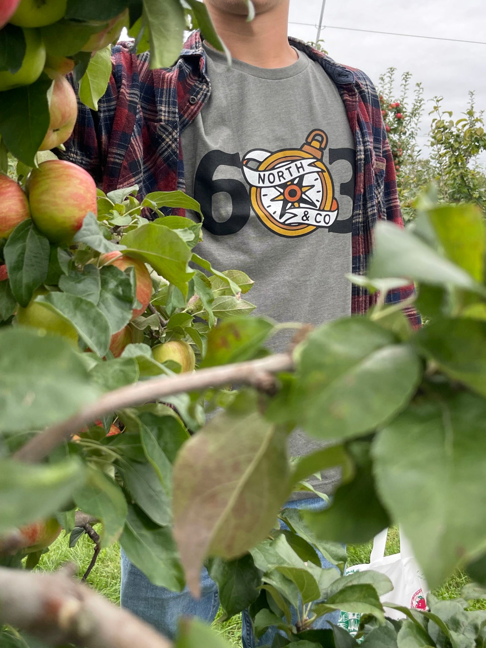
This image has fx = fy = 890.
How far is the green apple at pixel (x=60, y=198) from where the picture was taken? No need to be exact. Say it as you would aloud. seventy-five centimetres
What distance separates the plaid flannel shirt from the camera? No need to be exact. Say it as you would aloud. one hundred thirty-four centimetres
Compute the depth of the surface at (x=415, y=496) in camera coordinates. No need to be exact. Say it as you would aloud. fifty-seven centimetres
